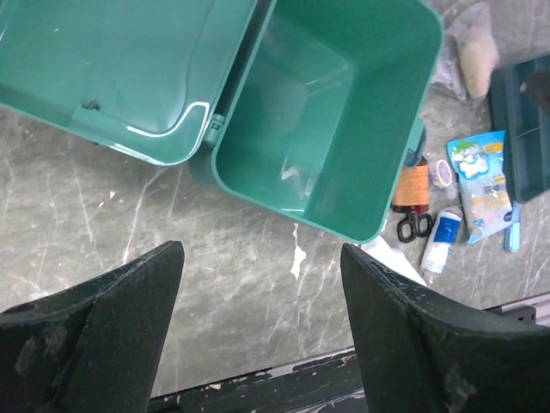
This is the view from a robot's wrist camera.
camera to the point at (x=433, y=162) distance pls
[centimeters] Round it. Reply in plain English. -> The z-distance from the camera to the point at (x=433, y=162) is 47 cm.
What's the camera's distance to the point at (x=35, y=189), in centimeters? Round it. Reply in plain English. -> From the viewpoint of this photo, the point at (x=35, y=189) is 29 cm away.
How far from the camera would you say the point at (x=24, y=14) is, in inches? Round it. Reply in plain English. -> From the viewpoint of this photo, the point at (x=24, y=14) is 9 in away.
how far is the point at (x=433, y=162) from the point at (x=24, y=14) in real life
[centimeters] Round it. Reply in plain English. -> Taking depth into account, the point at (x=24, y=14) and the point at (x=433, y=162) are 47 cm apart.
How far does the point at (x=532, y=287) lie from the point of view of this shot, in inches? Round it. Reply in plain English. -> From where the picture was taken, the point at (x=532, y=287) is about 24 in away.
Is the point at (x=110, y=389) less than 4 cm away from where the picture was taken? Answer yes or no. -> no
